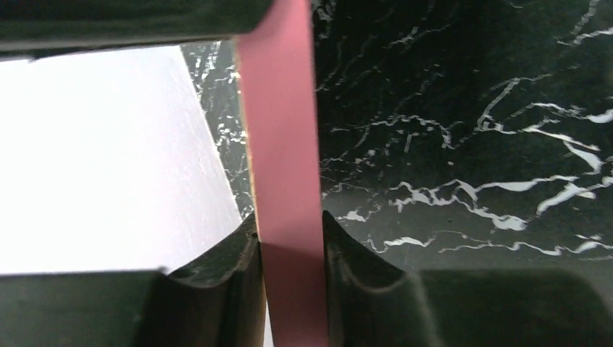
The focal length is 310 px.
Point (523, 69) nearer to the lens than point (269, 285)? (yes/no) No.
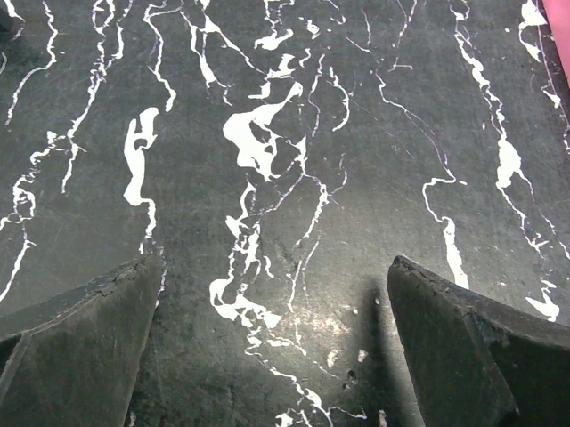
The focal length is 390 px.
Point (525, 279) nearer to the lens than point (546, 44)? (yes/no) Yes.
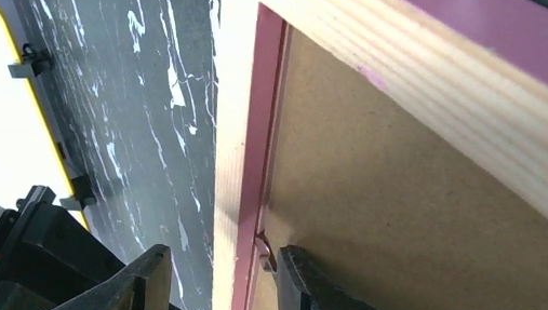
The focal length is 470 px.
Point (181, 261) nearer to the lens than point (219, 296)? (yes/no) No.
